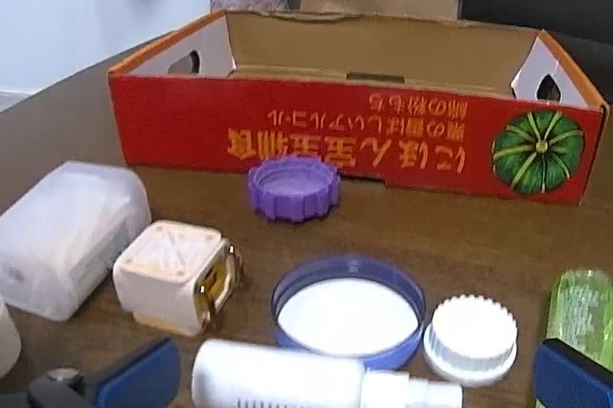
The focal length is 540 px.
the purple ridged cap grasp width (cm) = 5.3
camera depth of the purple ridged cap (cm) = 31.2
